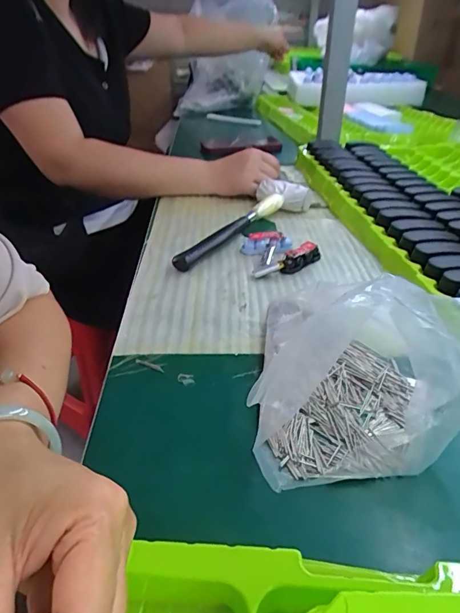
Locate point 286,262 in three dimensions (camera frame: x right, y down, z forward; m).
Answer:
(0.062, -0.048, 0.484)

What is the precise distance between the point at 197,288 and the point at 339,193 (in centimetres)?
29.6

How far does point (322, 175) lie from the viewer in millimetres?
702

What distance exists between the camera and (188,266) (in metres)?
0.49

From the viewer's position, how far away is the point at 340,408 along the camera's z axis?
31.7 centimetres

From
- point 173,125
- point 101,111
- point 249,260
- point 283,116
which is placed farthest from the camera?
point 173,125

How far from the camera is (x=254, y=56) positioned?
47.86 inches

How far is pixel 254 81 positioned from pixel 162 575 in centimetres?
139.6

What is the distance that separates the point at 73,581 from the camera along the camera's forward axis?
0.14 m

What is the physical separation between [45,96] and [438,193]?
0.59 metres

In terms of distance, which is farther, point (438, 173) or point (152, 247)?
point (438, 173)

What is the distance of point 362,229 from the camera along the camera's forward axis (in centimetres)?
54.3

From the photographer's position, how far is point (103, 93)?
822 mm

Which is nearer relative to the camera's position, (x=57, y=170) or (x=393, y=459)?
(x=393, y=459)

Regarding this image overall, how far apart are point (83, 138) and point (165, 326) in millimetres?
433

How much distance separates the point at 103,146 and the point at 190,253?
0.32 m

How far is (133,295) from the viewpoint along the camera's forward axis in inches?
17.81

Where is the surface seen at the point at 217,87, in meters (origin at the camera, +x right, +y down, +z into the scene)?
(-0.038, -0.654, 1.305)

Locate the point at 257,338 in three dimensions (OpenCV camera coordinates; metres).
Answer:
(0.025, 0.029, 0.391)

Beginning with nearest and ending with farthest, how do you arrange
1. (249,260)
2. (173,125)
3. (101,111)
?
(249,260), (101,111), (173,125)

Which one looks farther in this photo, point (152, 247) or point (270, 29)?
point (270, 29)

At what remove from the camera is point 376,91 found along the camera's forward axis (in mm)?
1237

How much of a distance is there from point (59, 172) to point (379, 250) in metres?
0.49
